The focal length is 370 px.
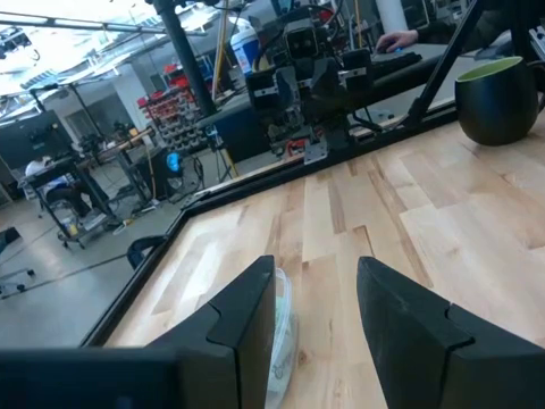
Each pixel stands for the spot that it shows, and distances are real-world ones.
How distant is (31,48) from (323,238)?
18.338ft

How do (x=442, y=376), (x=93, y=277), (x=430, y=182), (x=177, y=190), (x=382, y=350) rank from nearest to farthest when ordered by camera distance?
(x=442, y=376), (x=382, y=350), (x=430, y=182), (x=93, y=277), (x=177, y=190)

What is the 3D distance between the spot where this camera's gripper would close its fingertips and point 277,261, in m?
0.368

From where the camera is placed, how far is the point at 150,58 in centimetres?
489.8

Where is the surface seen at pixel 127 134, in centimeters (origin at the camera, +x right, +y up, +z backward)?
(-181.5, 87.6, -467.0)

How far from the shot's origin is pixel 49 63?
478.1 cm

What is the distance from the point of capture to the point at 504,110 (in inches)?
18.55

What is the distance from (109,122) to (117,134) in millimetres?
363

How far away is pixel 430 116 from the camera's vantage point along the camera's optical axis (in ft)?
2.183

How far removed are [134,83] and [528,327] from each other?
210.63 inches

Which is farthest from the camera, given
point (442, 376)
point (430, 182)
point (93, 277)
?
point (93, 277)

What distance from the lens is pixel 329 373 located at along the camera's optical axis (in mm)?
297

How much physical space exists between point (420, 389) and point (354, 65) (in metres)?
0.551

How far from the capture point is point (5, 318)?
3175 mm

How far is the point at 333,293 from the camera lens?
0.374 m

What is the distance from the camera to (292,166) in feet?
2.421

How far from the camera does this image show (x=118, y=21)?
4.923m

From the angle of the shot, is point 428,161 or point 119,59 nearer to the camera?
point 428,161

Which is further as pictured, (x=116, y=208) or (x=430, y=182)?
(x=116, y=208)

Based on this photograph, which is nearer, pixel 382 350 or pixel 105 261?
pixel 382 350

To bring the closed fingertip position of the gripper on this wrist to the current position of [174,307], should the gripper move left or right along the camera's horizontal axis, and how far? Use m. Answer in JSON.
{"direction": "left", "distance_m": 0.140}

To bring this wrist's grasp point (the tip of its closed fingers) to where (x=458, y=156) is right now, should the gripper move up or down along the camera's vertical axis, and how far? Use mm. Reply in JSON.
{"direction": "up", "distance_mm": 88}

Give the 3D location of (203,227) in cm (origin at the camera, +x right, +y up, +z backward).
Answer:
(-12.4, -4.3, -67.3)

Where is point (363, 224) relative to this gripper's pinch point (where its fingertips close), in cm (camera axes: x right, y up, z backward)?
(10.1, -0.5, -34.7)

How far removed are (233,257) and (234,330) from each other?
0.469 m

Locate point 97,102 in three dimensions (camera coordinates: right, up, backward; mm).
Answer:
(-2267, 1313, -4814)

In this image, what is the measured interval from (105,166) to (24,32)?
1.884m
